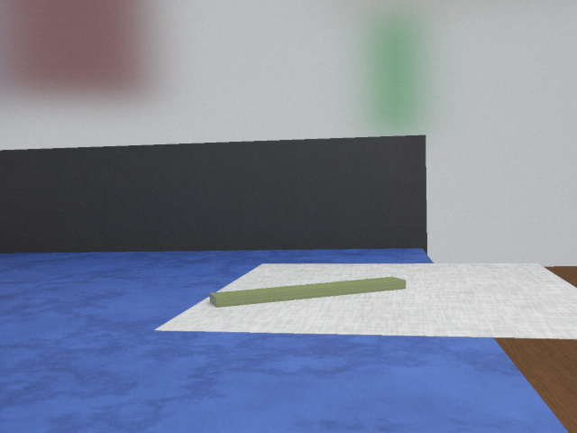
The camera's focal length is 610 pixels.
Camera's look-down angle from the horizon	3 deg
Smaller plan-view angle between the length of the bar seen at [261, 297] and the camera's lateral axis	20 deg
